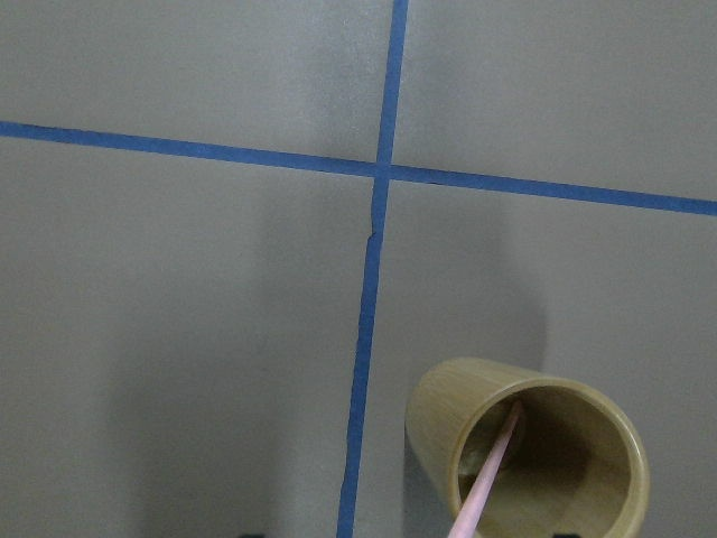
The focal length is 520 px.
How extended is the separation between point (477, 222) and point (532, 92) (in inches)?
3.86

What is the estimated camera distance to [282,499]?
325mm

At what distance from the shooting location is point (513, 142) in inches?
13.78

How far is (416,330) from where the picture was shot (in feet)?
1.106

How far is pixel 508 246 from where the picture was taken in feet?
1.129

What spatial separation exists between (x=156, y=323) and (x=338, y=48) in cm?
21.8

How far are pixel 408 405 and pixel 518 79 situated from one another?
0.757ft

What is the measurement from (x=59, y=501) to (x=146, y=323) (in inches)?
4.74

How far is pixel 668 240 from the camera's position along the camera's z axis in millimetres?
349

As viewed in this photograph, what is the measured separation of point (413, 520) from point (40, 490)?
0.233m

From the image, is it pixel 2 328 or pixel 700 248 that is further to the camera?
pixel 700 248

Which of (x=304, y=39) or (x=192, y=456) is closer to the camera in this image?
(x=192, y=456)

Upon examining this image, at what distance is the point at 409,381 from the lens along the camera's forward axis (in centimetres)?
33.4

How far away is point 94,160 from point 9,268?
0.087 m

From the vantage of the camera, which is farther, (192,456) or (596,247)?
(596,247)

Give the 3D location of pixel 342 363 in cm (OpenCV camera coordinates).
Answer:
(-1.1, 6.2, 33.4)

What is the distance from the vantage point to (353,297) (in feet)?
1.107

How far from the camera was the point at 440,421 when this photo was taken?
9.83 inches

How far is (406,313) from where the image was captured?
338 mm

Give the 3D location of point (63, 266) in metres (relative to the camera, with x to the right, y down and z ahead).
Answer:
(-0.190, -0.001, 0.332)

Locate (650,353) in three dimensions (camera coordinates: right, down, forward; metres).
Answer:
(0.192, 0.057, 0.342)
